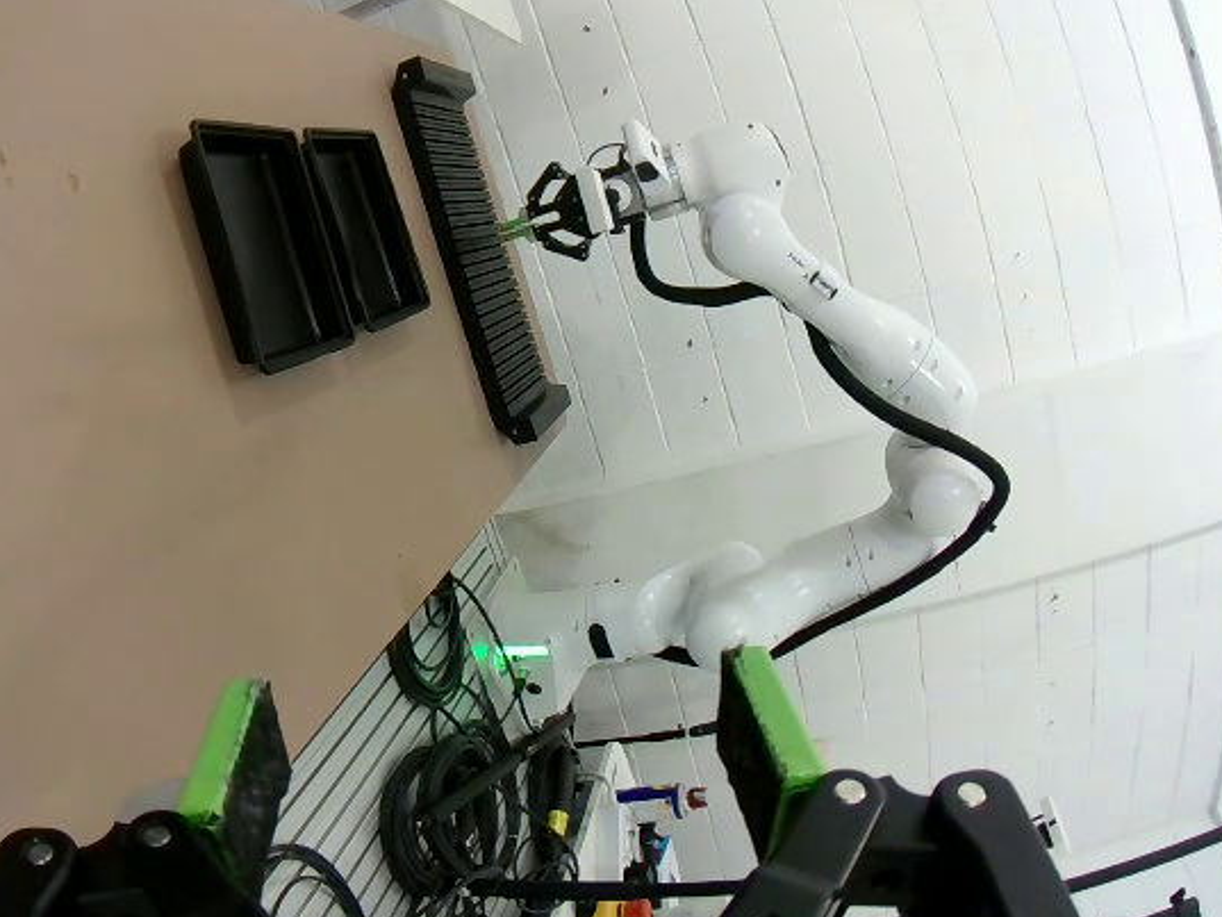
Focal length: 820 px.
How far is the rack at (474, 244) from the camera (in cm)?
98.2
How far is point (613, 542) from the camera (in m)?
2.245
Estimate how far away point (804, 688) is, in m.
2.351
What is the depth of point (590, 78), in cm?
205.3
